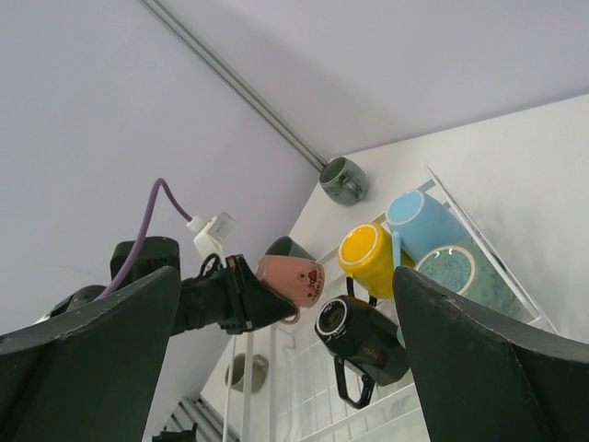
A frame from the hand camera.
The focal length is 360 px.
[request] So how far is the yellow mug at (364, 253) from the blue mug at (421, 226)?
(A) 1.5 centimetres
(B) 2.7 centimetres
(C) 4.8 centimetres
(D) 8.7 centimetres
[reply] D
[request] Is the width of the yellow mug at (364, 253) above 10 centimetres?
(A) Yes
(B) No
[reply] B
